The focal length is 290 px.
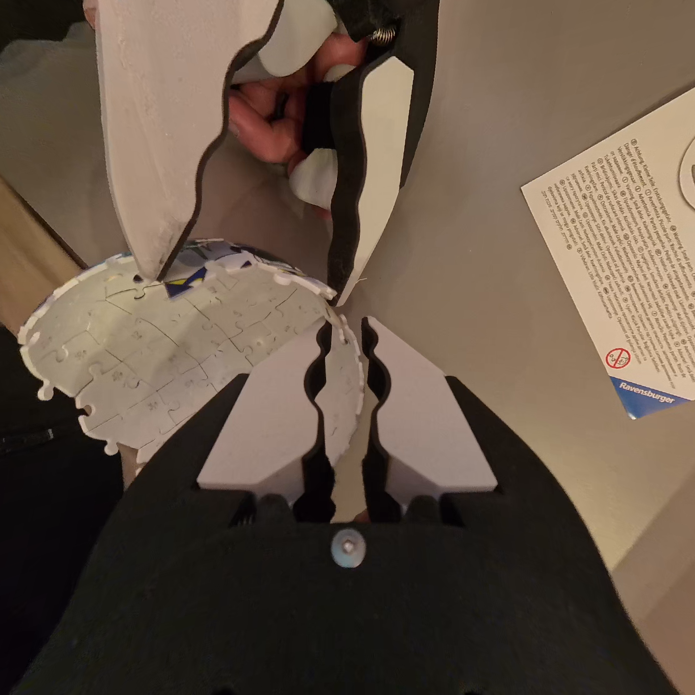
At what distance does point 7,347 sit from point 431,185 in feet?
1.07

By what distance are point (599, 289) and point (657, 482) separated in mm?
121

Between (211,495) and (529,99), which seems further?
(529,99)

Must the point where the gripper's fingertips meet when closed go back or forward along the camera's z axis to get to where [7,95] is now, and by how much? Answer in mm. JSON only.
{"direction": "forward", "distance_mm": 47}

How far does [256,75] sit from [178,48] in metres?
0.07

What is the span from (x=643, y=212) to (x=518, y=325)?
0.269ft

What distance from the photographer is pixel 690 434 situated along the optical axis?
0.546 ft

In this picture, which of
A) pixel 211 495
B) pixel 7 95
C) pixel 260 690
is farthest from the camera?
pixel 7 95

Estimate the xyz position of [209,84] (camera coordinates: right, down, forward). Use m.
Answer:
(-0.033, -0.063, 0.070)

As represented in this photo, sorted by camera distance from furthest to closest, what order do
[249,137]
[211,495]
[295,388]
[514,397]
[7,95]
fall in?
[7,95], [514,397], [249,137], [295,388], [211,495]

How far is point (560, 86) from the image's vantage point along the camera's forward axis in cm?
15.1

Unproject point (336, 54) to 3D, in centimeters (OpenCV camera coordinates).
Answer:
(-0.4, -11.5, 11.4)

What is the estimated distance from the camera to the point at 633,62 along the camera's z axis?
0.475ft

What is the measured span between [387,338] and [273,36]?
0.11m

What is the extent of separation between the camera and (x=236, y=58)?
7.3 cm

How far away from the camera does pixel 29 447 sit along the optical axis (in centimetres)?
19.6

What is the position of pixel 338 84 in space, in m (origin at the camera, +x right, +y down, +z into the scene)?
(-0.003, -0.094, 0.105)

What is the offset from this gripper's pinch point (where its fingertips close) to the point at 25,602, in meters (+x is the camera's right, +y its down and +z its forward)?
(-0.194, 0.168, 0.023)

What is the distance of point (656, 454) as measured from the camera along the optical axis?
0.561 feet

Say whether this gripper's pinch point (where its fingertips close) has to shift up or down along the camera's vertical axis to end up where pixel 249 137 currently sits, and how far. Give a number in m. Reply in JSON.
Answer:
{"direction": "up", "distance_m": 0.090}

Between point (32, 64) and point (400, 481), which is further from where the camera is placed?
point (32, 64)

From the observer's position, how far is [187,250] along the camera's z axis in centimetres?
9.7

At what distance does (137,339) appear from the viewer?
0.429 feet

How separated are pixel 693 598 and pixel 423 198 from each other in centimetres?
29.6

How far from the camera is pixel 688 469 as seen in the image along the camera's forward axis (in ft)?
0.56

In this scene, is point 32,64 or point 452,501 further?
point 32,64

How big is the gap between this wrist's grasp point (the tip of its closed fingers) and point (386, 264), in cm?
5.1
